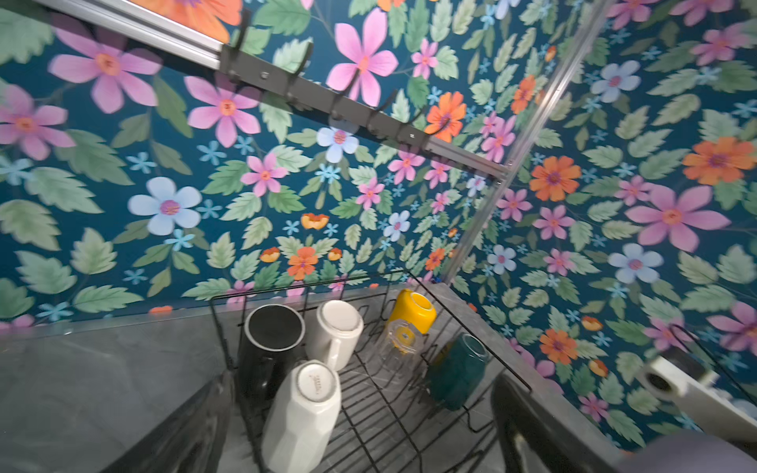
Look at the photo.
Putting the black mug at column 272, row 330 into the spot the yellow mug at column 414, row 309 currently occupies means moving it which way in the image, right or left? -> Right.
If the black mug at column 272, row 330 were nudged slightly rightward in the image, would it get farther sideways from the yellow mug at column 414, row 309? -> No.
